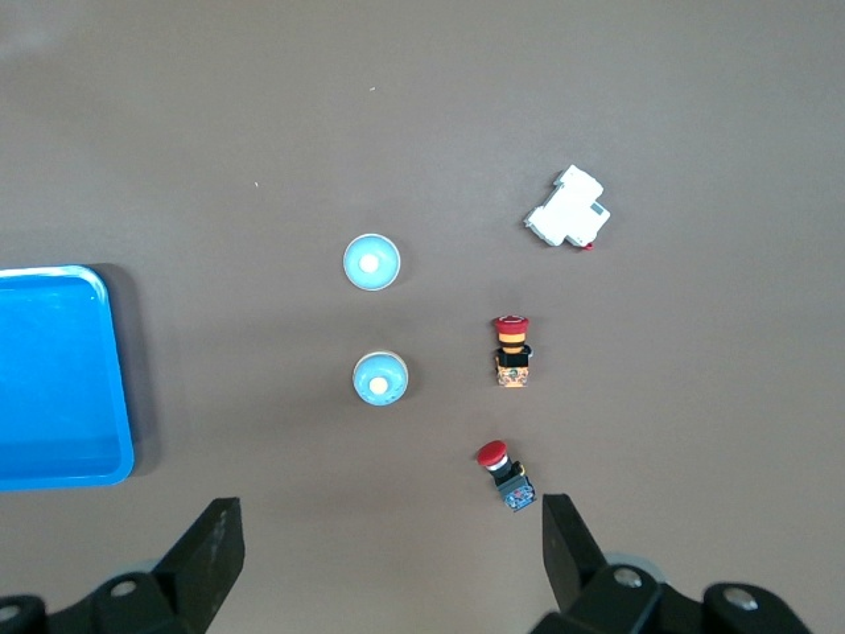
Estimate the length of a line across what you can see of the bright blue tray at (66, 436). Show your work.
Physical span ≈ 26.5 cm
Edge pixels: (55, 266), (67, 487)
Apparent span = √((67 - 55)² + (487 - 266)²) = 221 px
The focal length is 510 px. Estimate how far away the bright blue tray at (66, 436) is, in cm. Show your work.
Distance from the camera = focal length × physical span / apparent span = 510 × 26.5 / 221 = 61.2 cm
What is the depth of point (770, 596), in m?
0.096
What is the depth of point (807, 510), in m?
0.615
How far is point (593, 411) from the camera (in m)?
0.605
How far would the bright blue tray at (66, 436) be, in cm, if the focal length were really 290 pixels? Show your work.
Distance from the camera = focal length × physical span / apparent span = 290 × 26.5 / 221 = 34.8 cm
